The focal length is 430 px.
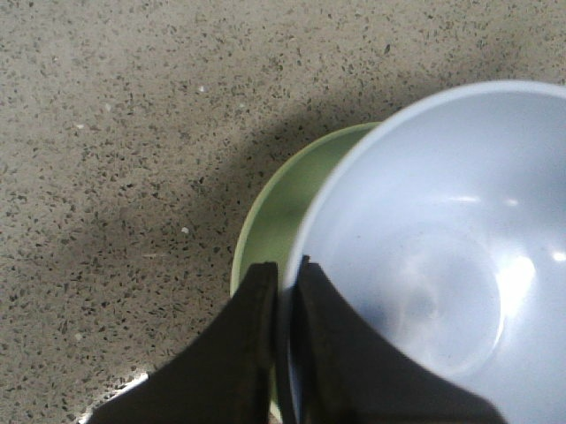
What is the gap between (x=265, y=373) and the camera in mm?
85

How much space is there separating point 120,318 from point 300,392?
0.130 m

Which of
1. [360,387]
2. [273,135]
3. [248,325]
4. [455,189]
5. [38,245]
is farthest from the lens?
[273,135]

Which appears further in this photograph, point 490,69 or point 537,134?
point 490,69

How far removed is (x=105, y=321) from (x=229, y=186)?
0.275ft

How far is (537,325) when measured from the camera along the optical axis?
0.535 ft

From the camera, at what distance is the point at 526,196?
158 millimetres

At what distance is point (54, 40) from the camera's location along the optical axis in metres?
0.208

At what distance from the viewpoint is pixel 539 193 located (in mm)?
156

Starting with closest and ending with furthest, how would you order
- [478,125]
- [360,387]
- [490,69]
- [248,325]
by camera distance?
[360,387] → [248,325] → [478,125] → [490,69]

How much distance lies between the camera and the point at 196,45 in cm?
22.2

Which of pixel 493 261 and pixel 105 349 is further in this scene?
pixel 105 349

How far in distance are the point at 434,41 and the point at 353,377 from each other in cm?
23.0

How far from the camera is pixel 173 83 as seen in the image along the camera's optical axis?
0.714 ft

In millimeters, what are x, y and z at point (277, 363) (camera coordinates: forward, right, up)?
(106, -2, -42)

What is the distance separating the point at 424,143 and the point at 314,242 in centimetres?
4.8

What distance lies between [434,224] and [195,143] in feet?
0.392

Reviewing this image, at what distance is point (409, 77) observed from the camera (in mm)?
245

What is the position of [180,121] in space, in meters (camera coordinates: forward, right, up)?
(0.216, -0.051, 0.035)

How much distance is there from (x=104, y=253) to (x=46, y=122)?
6.7cm

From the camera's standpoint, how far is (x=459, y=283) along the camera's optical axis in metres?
0.165

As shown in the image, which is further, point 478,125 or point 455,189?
point 455,189

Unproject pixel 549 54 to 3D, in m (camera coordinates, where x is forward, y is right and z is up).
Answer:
(0.266, 0.162, 0.084)
